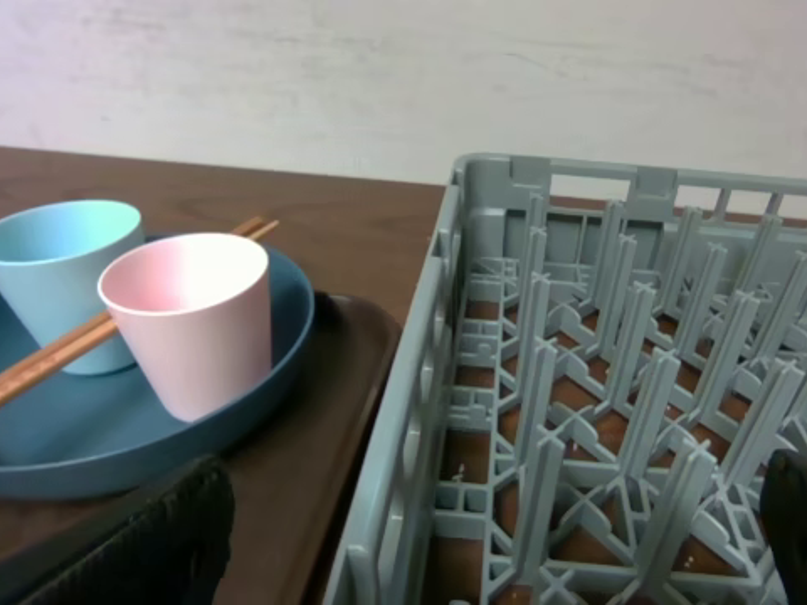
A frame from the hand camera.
The left/right displacement of the light-blue cup at (49, 291) relative to the tool tip is 220 mm to the left.
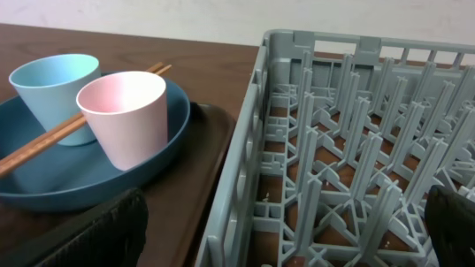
The left/right displacement of the light-blue cup at (53, 89) relative to the tool tip is 212 mm to the left.
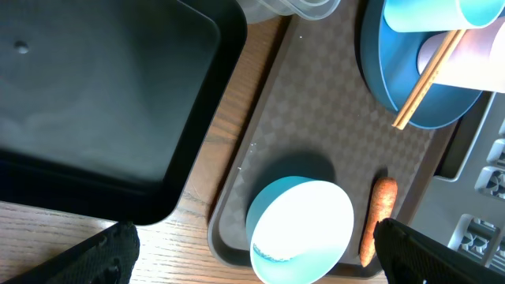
The left/right displacement of the light-blue bowl at (390, 47) relative to the tool tip is 160 mm to the right.
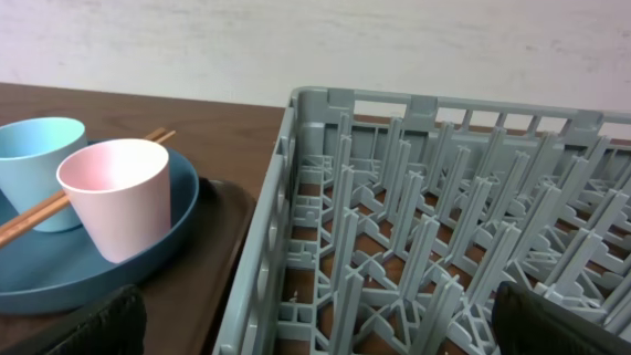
The left/right displacement of the light-blue cup at (16, 164) relative to the tool tip is 220 mm to the left.
